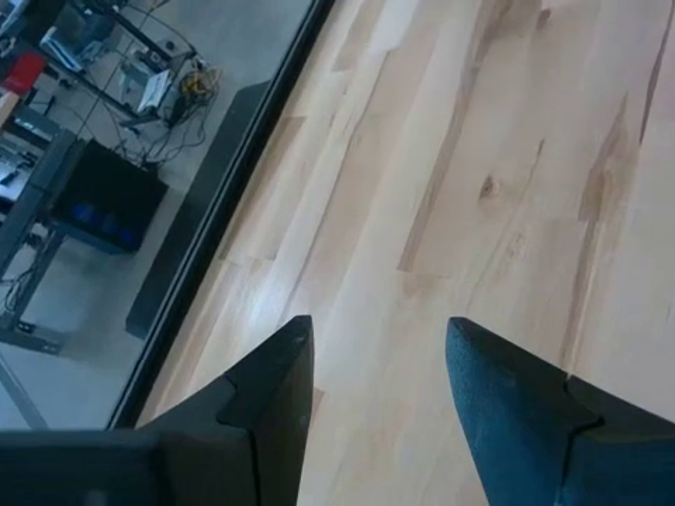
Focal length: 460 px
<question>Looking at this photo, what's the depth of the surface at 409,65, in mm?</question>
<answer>408 mm</answer>
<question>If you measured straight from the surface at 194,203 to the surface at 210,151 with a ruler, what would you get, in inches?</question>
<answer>13.0 in</answer>
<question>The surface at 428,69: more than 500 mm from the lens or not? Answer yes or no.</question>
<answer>no</answer>
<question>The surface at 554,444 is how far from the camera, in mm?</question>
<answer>62 mm</answer>
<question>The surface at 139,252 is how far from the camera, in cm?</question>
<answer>258.3 cm</answer>
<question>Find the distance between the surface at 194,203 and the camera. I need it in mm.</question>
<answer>2421 mm</answer>
